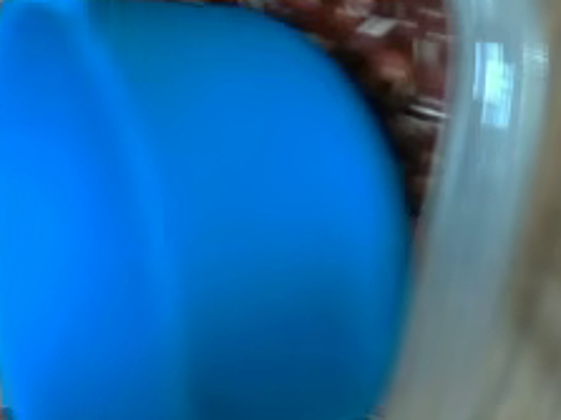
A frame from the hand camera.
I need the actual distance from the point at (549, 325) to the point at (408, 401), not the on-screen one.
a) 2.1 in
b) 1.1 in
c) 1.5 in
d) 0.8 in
c) 1.5 in
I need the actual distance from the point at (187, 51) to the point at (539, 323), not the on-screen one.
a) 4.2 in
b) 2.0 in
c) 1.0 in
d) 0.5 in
a) 4.2 in
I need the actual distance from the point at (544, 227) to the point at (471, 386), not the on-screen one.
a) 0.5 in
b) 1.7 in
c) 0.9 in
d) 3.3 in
b) 1.7 in
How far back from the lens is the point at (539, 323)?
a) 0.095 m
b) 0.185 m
b) 0.185 m
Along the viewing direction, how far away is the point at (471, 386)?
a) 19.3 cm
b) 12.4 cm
a) 19.3 cm
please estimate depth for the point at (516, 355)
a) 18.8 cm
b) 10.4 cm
a) 18.8 cm
